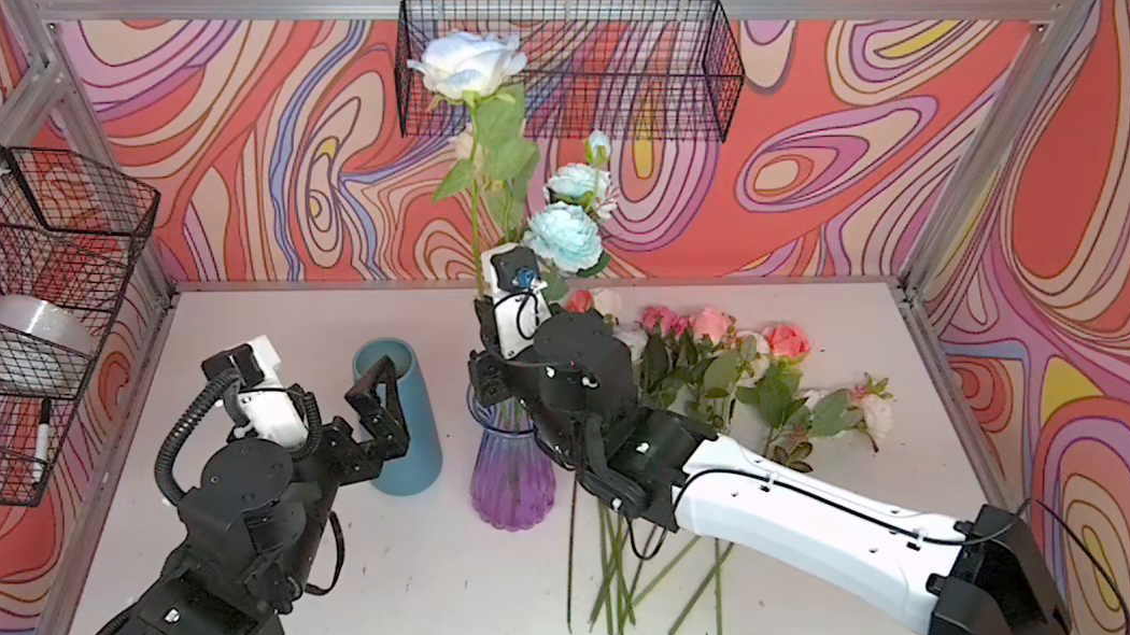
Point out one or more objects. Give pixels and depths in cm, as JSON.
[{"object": "silver tape roll", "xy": [64, 326], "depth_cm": 74.9}]
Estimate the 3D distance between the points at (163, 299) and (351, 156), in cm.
40.4
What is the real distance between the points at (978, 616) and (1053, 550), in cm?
68.8
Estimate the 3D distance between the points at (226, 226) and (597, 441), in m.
0.816
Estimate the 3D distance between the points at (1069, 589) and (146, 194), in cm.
117.5
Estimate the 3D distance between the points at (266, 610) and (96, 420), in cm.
70.0
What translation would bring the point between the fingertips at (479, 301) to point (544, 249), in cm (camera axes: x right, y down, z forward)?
6.2, -5.0, -1.3
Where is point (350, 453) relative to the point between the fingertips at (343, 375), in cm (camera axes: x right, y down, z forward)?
2.3, 5.9, -8.7
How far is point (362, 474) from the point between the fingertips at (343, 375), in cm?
10.9
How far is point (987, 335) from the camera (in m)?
1.112
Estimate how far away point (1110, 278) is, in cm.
87.7
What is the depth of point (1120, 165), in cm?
86.0
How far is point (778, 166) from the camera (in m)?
1.133
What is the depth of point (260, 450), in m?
0.511
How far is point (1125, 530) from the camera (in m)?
0.857
